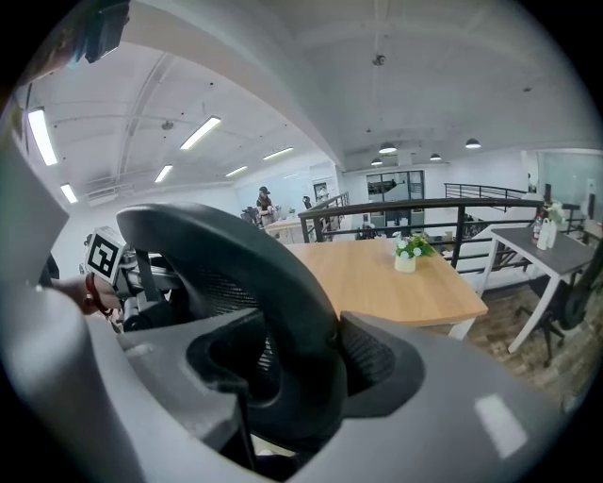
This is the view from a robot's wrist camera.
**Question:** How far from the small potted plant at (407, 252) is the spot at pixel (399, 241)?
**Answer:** 0.06 meters

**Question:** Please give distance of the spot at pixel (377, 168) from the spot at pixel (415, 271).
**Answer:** 8.20 meters

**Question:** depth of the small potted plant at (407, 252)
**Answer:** 0.57 meters

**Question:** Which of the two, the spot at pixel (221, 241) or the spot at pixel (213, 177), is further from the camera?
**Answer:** The spot at pixel (213, 177)

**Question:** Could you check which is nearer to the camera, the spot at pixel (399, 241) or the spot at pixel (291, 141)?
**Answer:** The spot at pixel (399, 241)

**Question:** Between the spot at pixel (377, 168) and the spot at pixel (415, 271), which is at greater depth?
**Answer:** The spot at pixel (377, 168)

